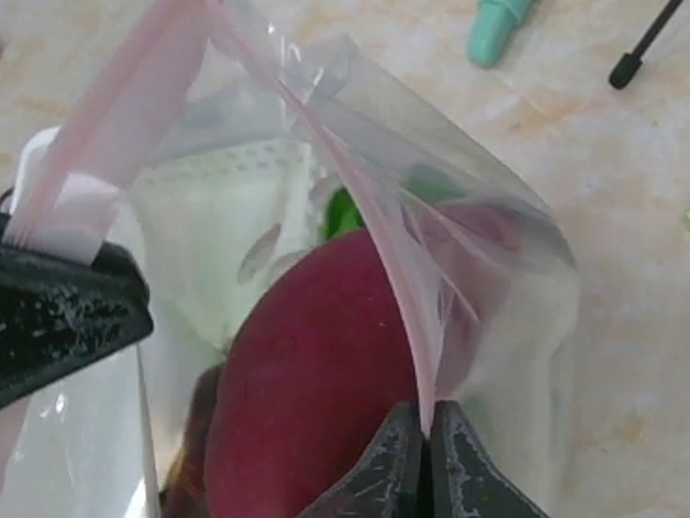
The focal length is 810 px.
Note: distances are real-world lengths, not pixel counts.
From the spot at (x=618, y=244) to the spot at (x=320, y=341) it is 13 inches.
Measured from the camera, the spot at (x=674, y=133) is 18 inches away.
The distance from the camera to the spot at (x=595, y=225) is 18 inches.
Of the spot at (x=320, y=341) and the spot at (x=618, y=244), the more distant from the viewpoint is the spot at (x=618, y=244).
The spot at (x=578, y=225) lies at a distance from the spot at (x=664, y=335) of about 3 inches.
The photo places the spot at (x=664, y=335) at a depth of 17 inches.
